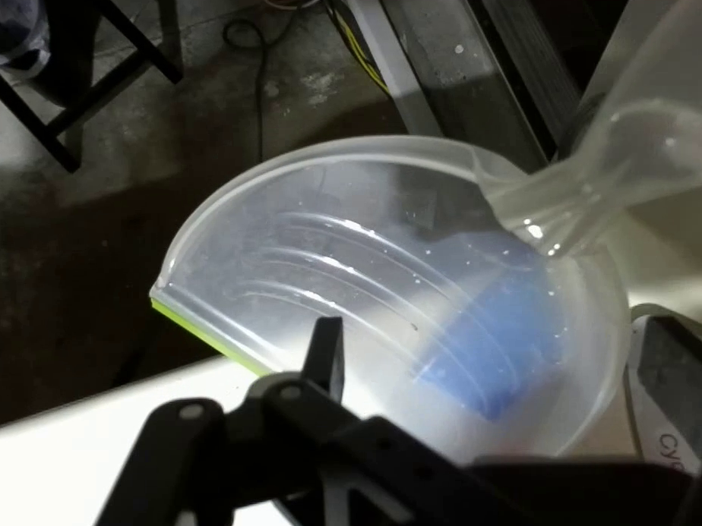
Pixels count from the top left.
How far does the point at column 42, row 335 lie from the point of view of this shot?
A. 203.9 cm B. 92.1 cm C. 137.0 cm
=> C.
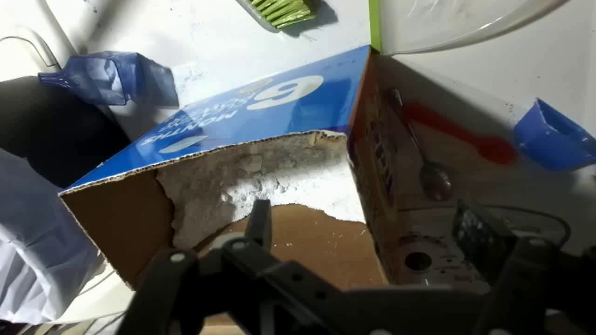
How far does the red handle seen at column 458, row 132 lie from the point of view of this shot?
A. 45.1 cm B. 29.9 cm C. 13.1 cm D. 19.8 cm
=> A.
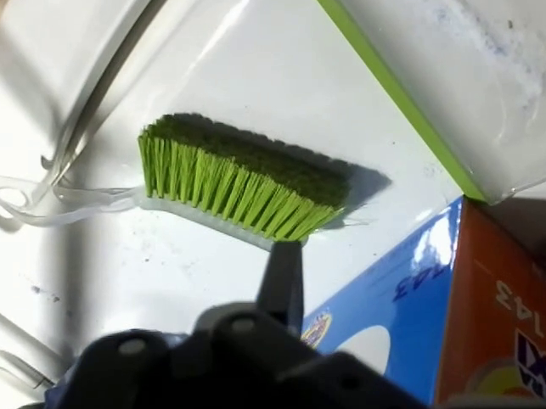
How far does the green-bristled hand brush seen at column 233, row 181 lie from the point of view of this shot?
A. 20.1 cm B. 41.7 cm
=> B.
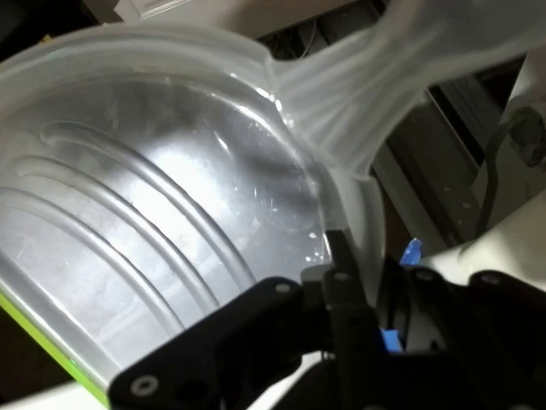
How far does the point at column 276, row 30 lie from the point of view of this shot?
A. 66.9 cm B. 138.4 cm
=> B.
